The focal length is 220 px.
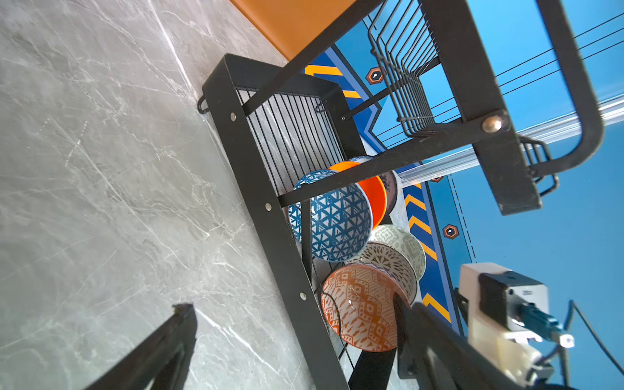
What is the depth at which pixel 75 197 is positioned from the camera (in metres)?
0.17

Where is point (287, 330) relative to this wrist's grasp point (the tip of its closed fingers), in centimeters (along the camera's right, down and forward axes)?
(-2.0, 11.3, 18.1)

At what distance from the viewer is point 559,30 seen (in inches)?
3.99

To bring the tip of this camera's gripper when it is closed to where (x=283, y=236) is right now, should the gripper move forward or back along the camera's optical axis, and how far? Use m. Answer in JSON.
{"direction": "forward", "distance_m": 0.132}

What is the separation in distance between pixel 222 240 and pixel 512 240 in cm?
77.2

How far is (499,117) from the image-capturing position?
0.388 ft

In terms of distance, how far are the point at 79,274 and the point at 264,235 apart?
14.7 centimetres

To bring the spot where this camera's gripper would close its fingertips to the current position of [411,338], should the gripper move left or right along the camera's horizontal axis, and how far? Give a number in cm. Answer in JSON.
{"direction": "right", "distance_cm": 4.8}

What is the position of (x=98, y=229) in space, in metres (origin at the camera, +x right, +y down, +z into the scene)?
(-0.161, 0.028, 0.171)

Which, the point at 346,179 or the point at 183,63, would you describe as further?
the point at 183,63

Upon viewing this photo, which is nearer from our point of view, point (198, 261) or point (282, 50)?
point (198, 261)

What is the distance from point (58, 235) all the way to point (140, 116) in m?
0.12

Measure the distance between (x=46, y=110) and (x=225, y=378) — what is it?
26.1cm

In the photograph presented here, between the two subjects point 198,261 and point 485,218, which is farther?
point 485,218

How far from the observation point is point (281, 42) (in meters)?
0.45

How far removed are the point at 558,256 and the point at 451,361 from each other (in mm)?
761

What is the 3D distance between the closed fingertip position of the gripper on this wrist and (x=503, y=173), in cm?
13.4

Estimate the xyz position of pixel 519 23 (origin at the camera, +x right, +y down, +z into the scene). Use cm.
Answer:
(41.4, -30.0, 41.8)

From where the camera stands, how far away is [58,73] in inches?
7.03

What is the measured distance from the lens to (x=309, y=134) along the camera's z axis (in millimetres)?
424

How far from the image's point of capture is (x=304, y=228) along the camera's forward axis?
0.709ft

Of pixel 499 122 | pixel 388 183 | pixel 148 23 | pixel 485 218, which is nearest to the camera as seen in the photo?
pixel 499 122

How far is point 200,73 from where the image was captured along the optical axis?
281 mm

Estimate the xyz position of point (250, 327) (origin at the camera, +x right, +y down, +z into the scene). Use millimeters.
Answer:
(-59, 140, 241)

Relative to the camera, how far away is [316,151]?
0.43 meters

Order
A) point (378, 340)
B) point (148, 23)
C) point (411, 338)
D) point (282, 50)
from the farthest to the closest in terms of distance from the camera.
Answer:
point (282, 50) → point (378, 340) → point (148, 23) → point (411, 338)

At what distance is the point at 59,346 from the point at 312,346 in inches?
8.02
